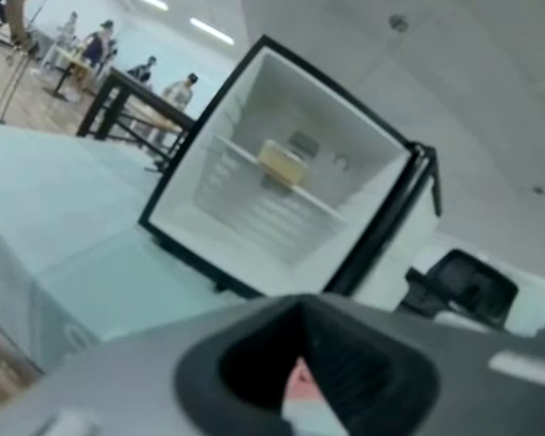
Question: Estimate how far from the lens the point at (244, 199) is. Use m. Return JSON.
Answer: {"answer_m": 0.594}

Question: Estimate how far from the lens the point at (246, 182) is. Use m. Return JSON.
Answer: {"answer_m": 0.584}

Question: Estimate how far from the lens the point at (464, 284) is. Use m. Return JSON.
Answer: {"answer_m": 0.538}

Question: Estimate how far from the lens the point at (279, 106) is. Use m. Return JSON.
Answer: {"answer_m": 0.538}

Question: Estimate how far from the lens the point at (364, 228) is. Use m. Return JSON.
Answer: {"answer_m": 0.410}

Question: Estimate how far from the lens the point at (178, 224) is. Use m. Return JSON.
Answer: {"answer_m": 0.434}

